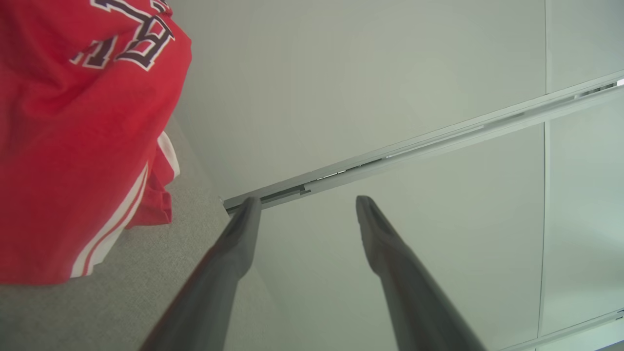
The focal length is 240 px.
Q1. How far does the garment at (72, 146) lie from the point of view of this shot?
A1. It's 126 millimetres away.

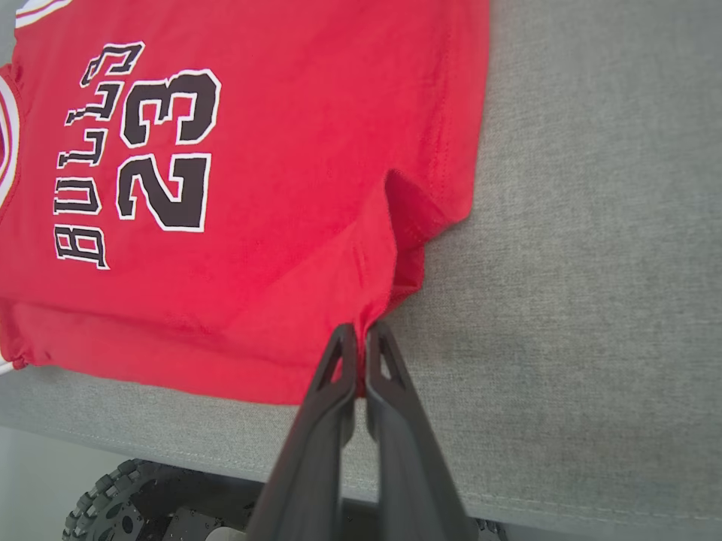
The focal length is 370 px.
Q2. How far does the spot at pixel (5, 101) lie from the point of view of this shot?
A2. It's 292 millimetres away.

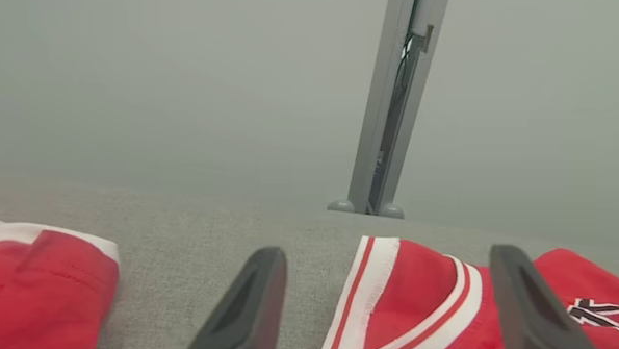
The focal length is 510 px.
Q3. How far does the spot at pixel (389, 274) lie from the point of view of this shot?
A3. It's 276 millimetres away.

